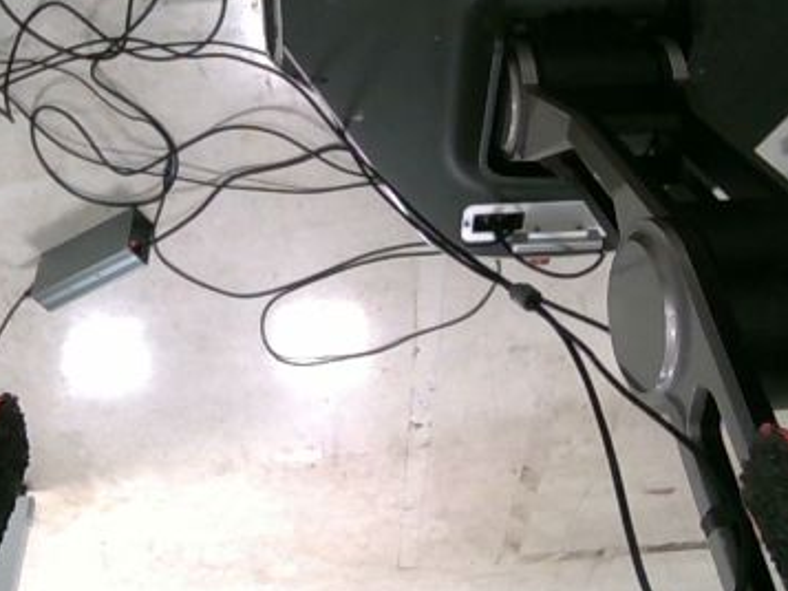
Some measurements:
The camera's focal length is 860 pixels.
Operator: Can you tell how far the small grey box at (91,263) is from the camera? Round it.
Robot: 53 in
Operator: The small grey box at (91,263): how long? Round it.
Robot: 9 in
